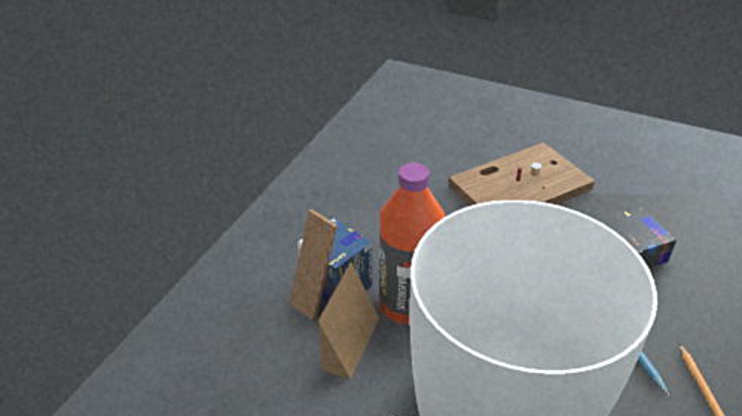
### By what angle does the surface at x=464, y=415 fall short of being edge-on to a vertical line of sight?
roughly 4°

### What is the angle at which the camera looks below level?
roughly 40°

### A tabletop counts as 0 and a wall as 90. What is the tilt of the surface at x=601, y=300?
roughly 87°

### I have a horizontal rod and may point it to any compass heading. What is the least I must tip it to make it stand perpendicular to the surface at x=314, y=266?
roughly 19°

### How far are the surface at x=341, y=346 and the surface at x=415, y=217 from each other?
roughly 16 centimetres

